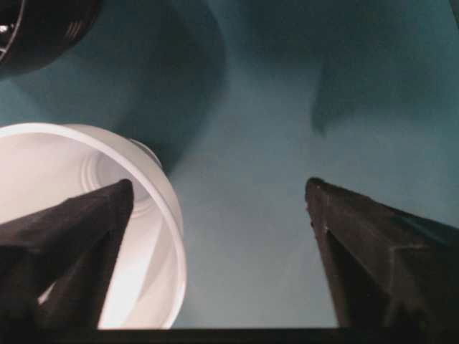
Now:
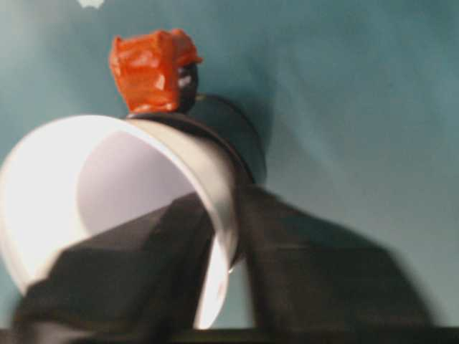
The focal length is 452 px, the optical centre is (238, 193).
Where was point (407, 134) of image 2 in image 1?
out of view
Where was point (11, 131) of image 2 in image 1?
out of view
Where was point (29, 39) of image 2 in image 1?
out of view
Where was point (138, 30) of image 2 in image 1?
out of view
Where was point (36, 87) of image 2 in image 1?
out of view
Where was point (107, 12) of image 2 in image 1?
out of view
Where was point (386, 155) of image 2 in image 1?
out of view
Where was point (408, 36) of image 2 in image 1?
out of view
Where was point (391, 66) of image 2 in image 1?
out of view
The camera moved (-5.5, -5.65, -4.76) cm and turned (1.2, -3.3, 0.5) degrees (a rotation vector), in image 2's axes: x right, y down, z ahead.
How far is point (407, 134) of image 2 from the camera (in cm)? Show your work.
Same point in image 1: out of view, so can't triangulate
Estimated depth: about 21.6 cm
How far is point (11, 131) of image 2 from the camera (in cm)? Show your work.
Same point in image 1: out of view, so can't triangulate
Estimated depth: about 23.9 cm
